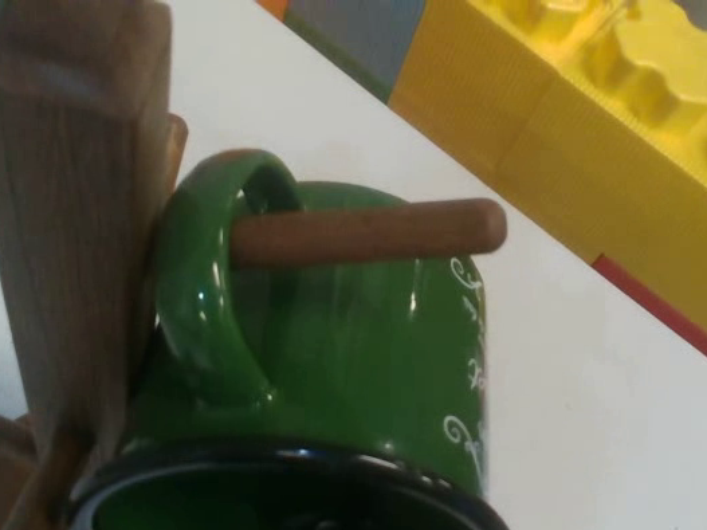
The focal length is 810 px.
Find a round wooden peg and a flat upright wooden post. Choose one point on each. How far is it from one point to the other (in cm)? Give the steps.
Round wooden peg: pixel (373, 231), depth ≈ 13.4 cm
Flat upright wooden post: pixel (62, 228), depth ≈ 12.7 cm
Gap across the image ≈ 4.8 cm
Depth gap = 13.4 − 12.7 = 0.7 cm
Total distance = √(gap across the image² + depth gap²) = √(4.8² + 0.7²) = 4.9 cm
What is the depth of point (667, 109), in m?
0.758
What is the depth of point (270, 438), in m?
0.140
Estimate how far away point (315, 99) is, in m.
0.530
